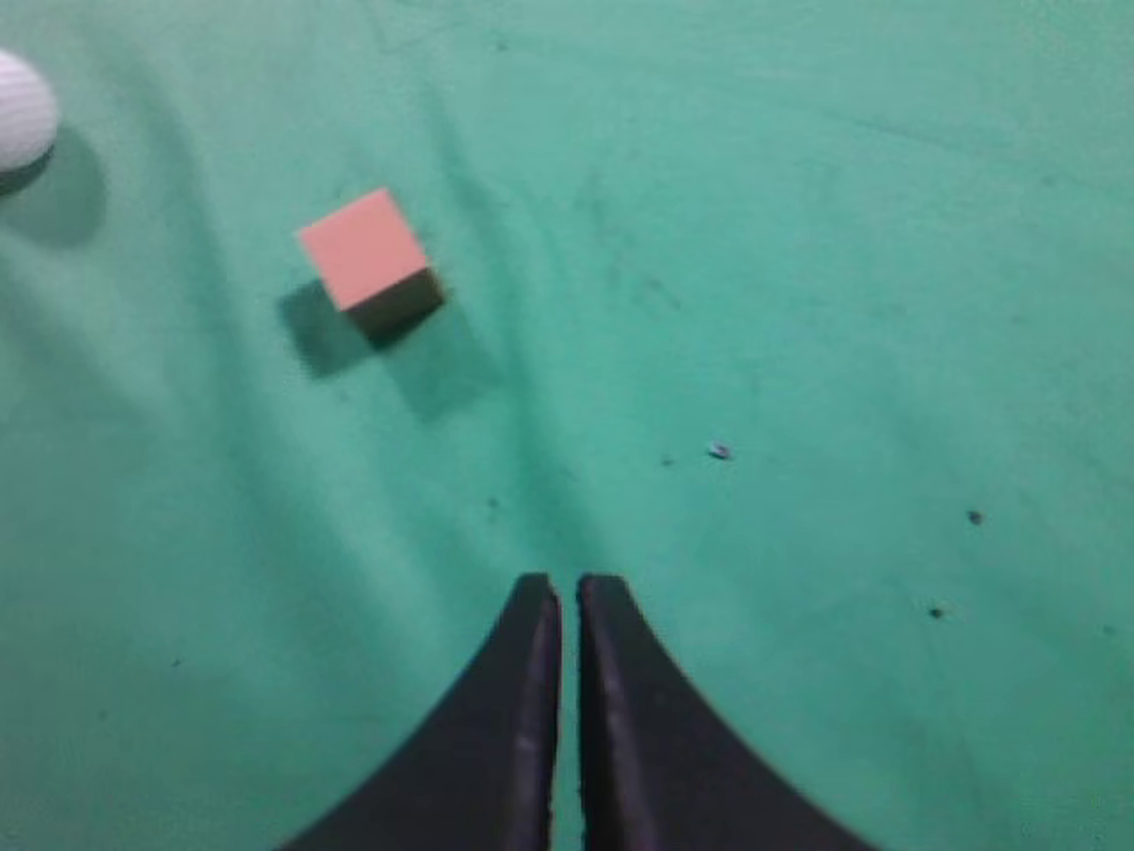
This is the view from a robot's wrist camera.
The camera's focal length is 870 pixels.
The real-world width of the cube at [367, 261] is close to 1.3 inches.
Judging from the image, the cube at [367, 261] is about 1.8 inches long.
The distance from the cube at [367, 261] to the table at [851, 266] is 6.3 inches.
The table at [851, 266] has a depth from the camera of 11.6 inches.
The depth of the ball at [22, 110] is 11.3 inches.
